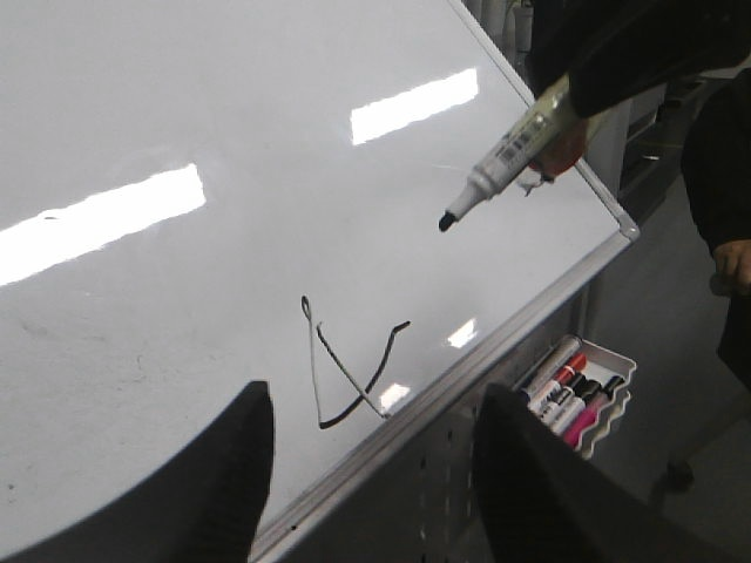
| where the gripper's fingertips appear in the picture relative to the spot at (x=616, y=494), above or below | above |
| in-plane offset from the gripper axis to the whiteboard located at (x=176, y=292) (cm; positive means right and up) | (-11.1, -6.3) |
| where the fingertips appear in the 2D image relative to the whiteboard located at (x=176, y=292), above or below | below |
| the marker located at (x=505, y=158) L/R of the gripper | right |
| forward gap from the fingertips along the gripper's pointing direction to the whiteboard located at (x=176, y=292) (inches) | 8.2 |
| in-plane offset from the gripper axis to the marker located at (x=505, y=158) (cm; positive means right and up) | (5.0, 3.0) |
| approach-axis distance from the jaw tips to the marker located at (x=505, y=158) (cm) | 11.9 |
